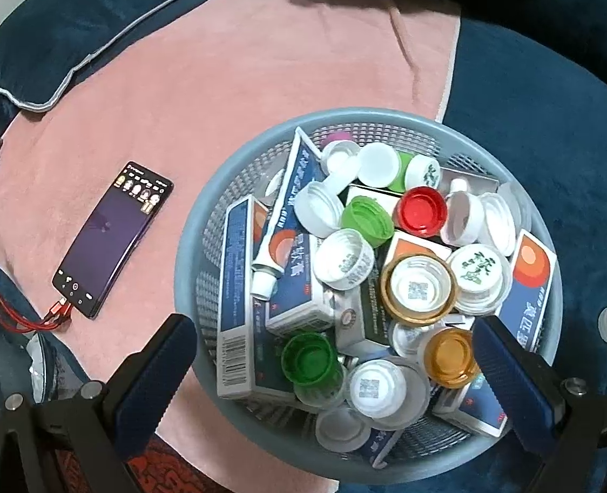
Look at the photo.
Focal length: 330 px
As for pixel [411, 98] and pixel [261, 467], the farther away is pixel [411, 98].
As for pixel [150, 49] and pixel [309, 110], the farther away is pixel [150, 49].
As for pixel [75, 143] and pixel [328, 203], the farther away is pixel [75, 143].
